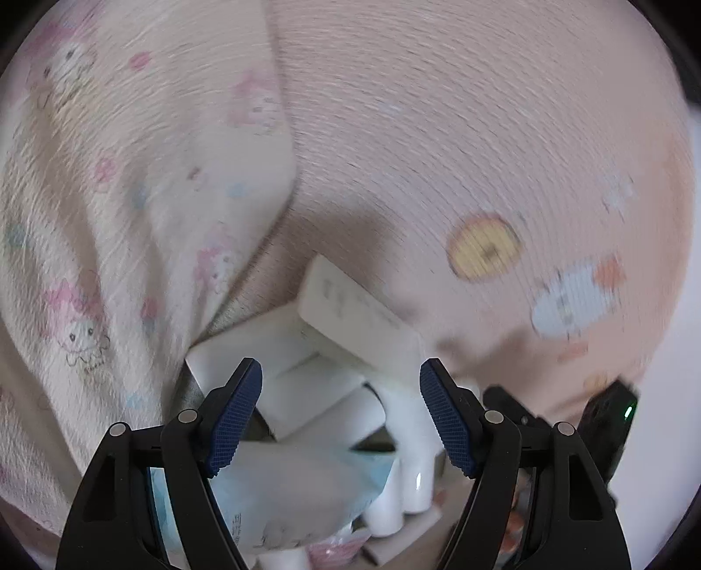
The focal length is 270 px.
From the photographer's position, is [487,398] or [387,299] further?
[387,299]

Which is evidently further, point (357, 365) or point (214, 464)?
point (357, 365)

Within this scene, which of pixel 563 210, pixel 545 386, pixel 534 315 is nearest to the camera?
pixel 563 210

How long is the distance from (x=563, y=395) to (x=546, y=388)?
0.087 meters

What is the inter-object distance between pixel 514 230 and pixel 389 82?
5.95 inches

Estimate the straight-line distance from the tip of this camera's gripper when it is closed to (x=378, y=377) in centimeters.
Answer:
8.4

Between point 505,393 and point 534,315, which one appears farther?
point 534,315

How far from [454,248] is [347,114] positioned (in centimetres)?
13.5

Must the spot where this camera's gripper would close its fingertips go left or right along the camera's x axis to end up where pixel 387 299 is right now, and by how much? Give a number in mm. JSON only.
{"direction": "right", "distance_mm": 39}

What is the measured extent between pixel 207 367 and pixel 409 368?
161mm

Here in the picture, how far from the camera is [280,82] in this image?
4.30 inches

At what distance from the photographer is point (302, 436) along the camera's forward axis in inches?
6.73

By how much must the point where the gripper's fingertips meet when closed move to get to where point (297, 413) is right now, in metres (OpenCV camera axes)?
(-0.033, 0.050, 0.042)

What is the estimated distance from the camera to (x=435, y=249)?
21.5cm

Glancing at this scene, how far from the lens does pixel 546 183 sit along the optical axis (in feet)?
0.515

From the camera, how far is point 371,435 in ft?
0.680

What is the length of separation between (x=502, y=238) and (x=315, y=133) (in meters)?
0.168

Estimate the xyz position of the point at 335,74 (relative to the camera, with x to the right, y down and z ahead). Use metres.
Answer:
(-0.007, -0.133, 0.126)

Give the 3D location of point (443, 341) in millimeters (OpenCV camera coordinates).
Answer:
(111, 58, 292)

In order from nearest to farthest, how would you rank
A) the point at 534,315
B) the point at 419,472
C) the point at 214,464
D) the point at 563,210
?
the point at 214,464
the point at 563,210
the point at 419,472
the point at 534,315

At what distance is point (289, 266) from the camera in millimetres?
217

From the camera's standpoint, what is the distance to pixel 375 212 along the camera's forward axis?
0.669 feet

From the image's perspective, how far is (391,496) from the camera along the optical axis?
0.189 meters

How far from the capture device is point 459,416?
7.7 cm

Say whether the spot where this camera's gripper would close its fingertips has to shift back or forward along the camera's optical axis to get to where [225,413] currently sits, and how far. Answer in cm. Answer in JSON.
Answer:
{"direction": "back", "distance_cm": 5.4}

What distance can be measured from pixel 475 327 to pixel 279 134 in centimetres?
26.4

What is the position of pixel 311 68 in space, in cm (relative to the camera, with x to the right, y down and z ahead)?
(-2.0, -12.8, 11.5)
